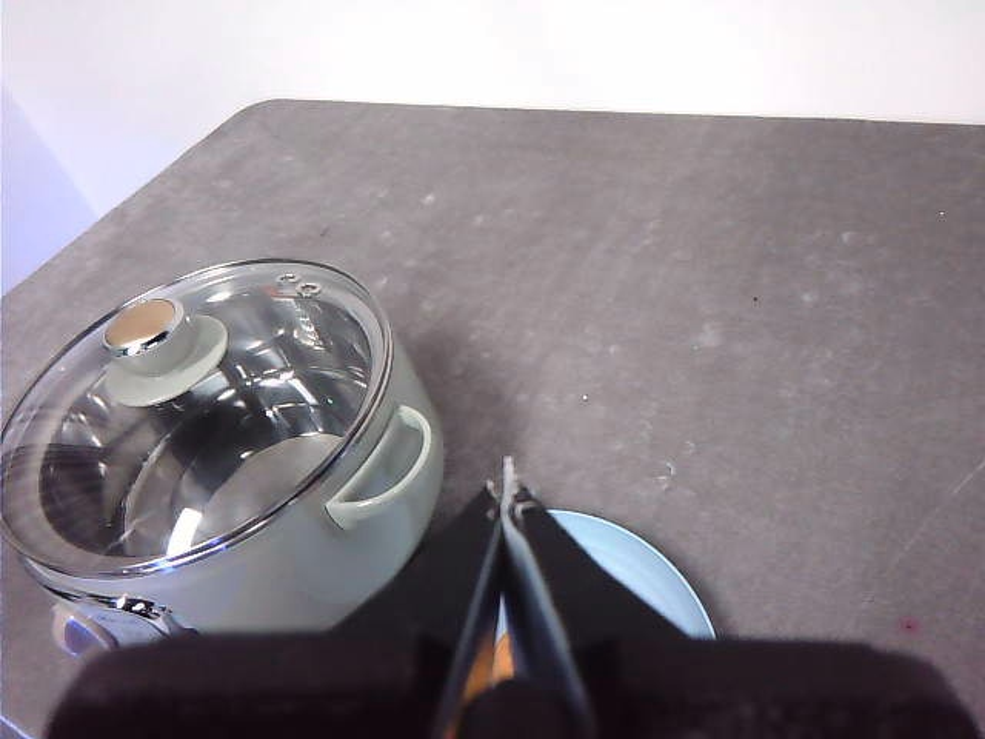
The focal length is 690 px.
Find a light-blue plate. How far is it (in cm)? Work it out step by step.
Location: (621, 553)
Edge pixels: (570, 511), (711, 625)
Apparent size = √((711 - 570)² + (625 - 511)²) = 181 px
Real size ≈ 10.3 cm
Depth = focal length · real size / apparent size = 690 · 10.3 / 181 = 39.3 cm
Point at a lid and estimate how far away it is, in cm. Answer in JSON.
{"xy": [186, 416], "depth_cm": 50.2}
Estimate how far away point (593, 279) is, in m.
0.616
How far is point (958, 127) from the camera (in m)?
0.661
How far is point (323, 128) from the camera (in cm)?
93.4
